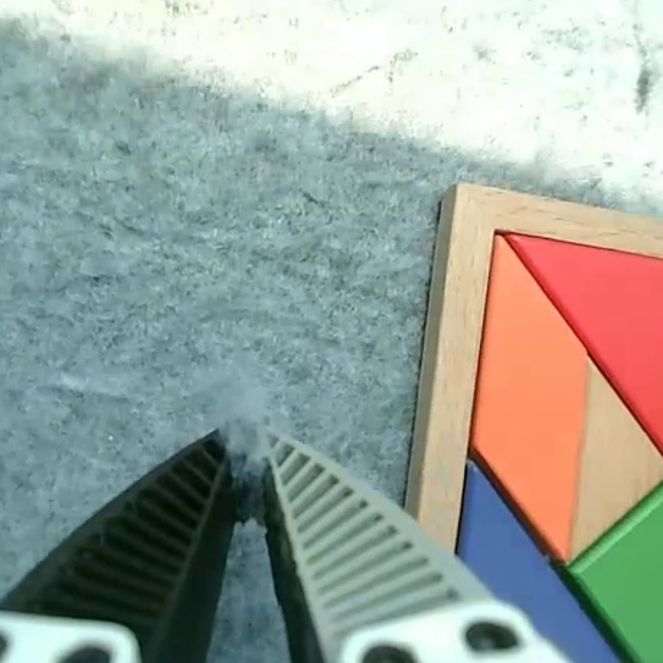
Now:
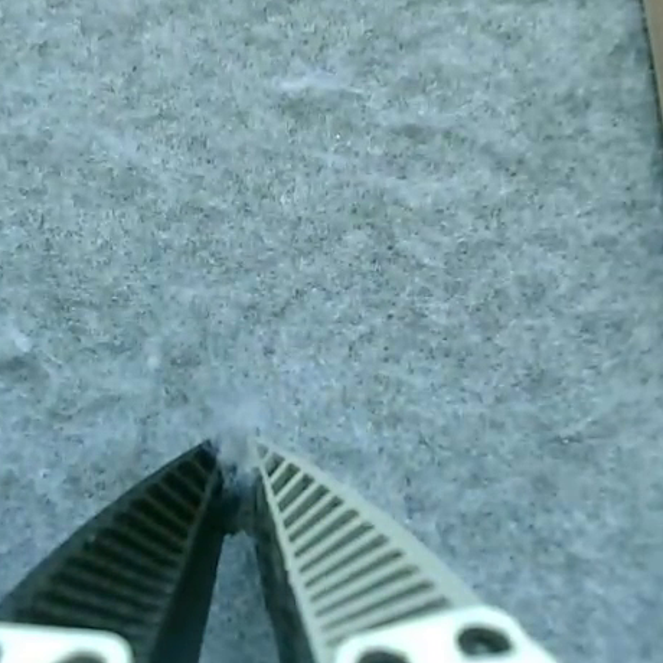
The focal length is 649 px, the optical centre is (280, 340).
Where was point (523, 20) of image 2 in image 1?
[311, 358]
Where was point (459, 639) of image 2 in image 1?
on the gripper
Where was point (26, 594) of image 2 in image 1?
on the gripper
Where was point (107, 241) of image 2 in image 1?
out of view
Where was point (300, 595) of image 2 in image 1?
on the gripper
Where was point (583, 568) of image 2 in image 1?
out of view
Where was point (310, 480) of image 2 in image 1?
on the gripper
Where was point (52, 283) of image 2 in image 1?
out of view
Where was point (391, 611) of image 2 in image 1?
on the gripper
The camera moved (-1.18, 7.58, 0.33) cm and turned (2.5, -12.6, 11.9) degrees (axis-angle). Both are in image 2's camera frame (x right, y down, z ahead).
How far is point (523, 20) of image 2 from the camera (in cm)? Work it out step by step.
Same point in image 1: (311, 358)
Lens distortion: small
Corrected for the turn = (311, 358) rotated by (-2.5, 12.6, -11.9) degrees = (463, 365)
Shift in y = 365 - 20 = 345 px
Pixels from centre = 365 - 340 = 25 px
Depth = (focal length * move down - pixels from centre * move ahead) / shift = (649 * 7.58 - 25 * 0.33) / 345 = (4919.42 - 8.25) / 345 = 4911.17 / 345 = 14.2 cm
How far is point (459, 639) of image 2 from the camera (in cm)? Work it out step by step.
Same point in image 1: it moves with the camera, so can't triangulate
Depth ≈ 7.3 cm
